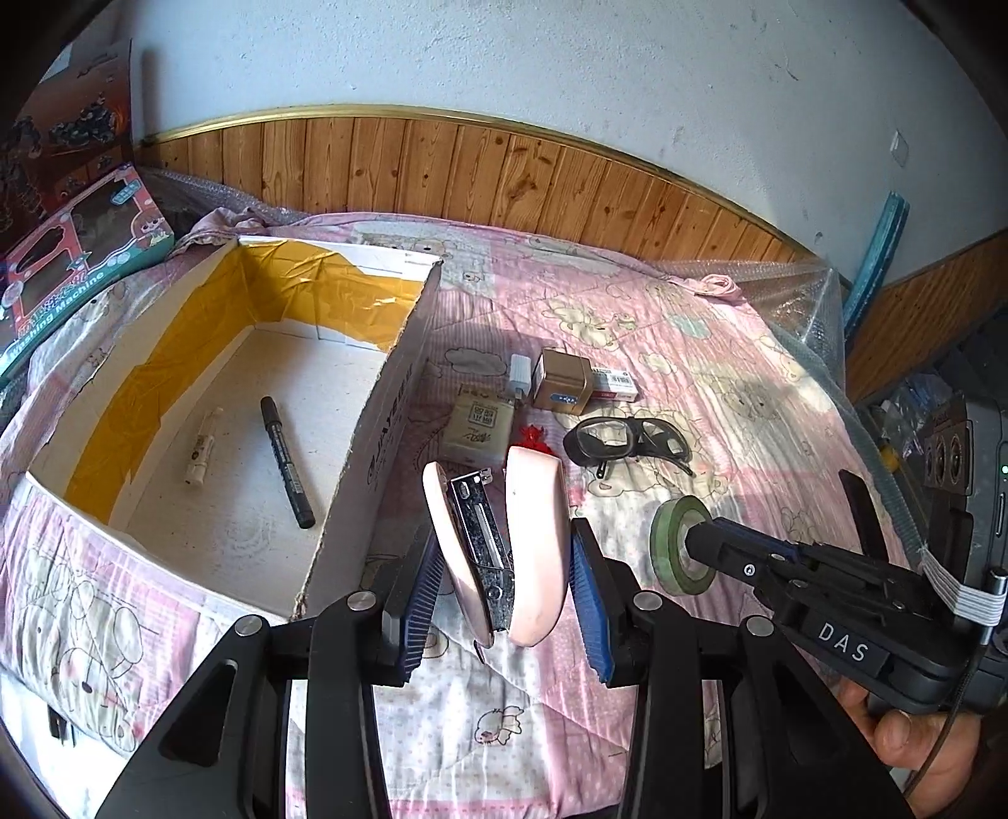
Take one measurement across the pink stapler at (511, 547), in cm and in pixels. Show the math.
True size ≈ 3.5 cm
Edges: (444, 560), (569, 537)
Size in the image = √((569 - 444)² + (560 - 537)²) = 127 px
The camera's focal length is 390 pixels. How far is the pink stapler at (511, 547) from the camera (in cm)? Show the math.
Depth = focal length · true size / size in the image = 390 · 3.5 / 127 = 10.7 cm
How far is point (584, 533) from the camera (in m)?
0.108
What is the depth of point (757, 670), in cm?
5.2
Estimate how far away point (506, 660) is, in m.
0.225
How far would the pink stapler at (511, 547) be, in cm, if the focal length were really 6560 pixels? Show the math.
Depth = focal length · true size / size in the image = 6560 · 3.5 / 127 = 180.8 cm
